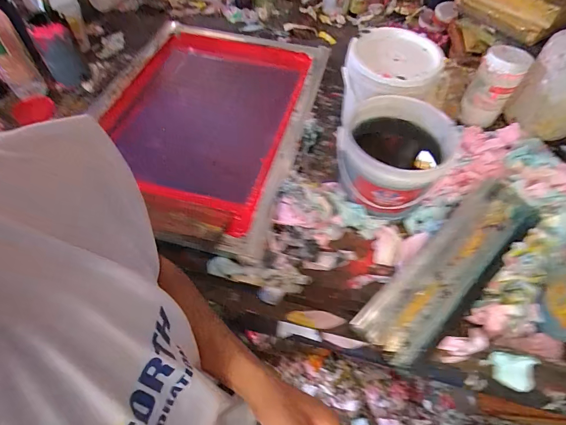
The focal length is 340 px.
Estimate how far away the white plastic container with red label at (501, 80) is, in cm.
84.8
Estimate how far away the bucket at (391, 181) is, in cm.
68.6
